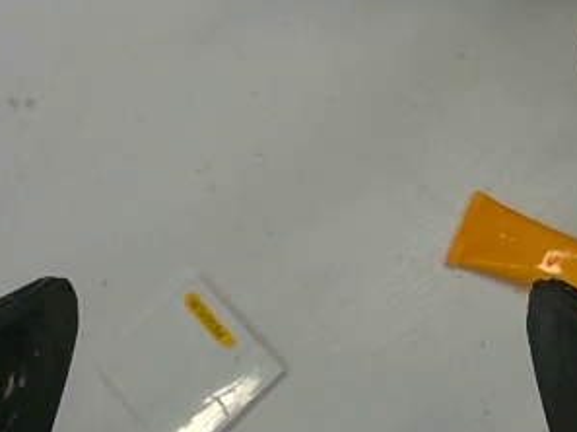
**To move the white square at column 189, row 370 away from the middle of the image, do I slide it left or right?**
left

**If you had to point to where the white square at column 189, row 370 isn't, would you point left or right of centre?**
right

